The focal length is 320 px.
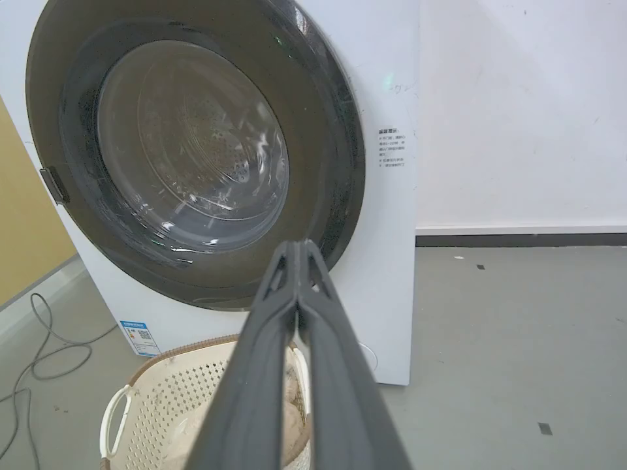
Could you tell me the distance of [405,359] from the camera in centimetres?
56.8

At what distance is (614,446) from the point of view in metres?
0.496

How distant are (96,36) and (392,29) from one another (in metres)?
0.341

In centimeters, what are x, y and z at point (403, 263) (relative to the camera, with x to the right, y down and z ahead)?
(12.9, 4.1, 46.6)

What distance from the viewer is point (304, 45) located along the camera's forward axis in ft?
0.997

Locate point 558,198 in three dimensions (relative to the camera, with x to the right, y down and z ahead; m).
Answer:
(0.658, -0.098, 0.885)

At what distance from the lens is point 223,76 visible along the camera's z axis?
398mm

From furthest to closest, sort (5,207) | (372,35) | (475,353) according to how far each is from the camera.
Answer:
(5,207) > (475,353) > (372,35)

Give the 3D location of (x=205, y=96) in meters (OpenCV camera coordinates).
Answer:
(-0.148, -0.190, 0.424)

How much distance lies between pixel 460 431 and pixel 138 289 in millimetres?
637

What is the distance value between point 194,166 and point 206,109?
3.84 inches

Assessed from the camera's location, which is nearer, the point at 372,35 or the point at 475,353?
the point at 372,35

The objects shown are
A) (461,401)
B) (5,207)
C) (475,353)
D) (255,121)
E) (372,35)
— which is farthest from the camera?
(5,207)

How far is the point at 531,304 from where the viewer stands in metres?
0.779

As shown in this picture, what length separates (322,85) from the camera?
1.068ft

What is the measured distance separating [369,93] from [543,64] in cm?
64.2

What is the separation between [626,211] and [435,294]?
56.8cm

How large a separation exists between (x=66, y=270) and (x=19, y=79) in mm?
899

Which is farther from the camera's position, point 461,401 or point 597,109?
point 597,109

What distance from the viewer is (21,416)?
0.645 metres

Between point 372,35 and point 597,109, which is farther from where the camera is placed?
point 597,109

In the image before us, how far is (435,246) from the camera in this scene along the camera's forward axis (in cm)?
103.7

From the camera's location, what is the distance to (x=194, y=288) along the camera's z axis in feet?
1.737
